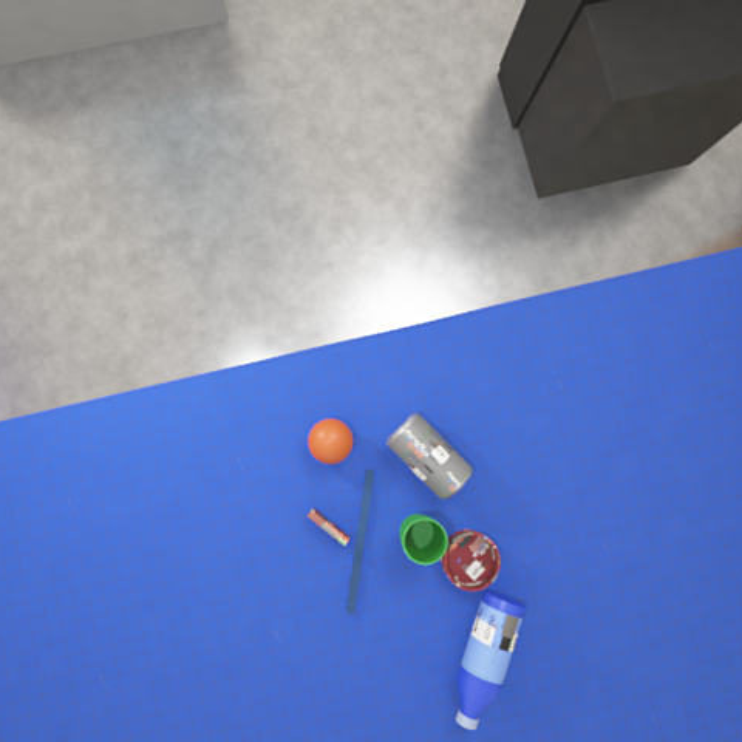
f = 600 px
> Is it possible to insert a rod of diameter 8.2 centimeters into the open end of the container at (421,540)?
no
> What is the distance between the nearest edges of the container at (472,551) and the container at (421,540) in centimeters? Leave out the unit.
1.5
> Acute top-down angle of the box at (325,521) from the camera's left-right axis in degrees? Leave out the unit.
38
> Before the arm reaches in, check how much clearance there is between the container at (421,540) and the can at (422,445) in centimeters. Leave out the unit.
3.1
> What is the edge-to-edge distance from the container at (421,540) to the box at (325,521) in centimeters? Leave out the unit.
7.4
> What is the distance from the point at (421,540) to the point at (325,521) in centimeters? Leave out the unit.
15.1
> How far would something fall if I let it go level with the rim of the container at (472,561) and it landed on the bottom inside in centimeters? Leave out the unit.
2.9
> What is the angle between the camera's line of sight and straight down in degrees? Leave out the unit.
8
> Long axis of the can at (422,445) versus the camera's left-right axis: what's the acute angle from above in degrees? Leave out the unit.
45
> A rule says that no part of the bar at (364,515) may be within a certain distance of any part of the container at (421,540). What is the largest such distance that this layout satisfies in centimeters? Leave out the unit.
5.0
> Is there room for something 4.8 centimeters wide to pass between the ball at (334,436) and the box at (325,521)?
yes
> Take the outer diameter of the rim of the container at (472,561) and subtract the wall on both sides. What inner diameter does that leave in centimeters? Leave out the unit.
7.6
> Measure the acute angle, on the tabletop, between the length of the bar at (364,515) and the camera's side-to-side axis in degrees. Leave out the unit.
82
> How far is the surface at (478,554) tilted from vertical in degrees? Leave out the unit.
90
